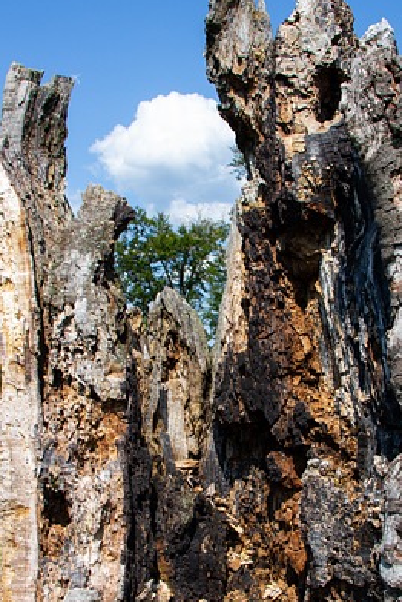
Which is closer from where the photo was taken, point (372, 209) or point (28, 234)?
point (372, 209)

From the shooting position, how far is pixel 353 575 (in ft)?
7.87

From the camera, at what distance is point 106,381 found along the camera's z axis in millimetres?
2583

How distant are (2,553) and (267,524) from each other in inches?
41.1

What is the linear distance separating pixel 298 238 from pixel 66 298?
890 millimetres

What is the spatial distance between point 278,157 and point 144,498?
141 cm

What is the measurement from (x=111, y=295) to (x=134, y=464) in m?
0.65

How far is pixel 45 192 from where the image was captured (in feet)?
9.31

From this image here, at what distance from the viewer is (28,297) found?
8.78 feet

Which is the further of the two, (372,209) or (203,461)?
(203,461)

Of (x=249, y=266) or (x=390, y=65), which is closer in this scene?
(x=390, y=65)

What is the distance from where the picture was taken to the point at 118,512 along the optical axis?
2.53 metres

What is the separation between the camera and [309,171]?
2540mm

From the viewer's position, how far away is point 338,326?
2556 millimetres

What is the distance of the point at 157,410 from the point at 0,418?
25.7 inches

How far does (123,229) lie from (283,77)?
0.83 metres

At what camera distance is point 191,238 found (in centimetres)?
969

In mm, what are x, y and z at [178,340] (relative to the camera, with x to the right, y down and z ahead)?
(-97, 173, 3093)

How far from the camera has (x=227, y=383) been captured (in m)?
2.86

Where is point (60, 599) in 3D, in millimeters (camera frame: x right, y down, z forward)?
(-505, 1069, 2463)

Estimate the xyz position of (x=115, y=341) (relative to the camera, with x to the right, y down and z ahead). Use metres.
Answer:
(-0.32, 0.15, 2.65)
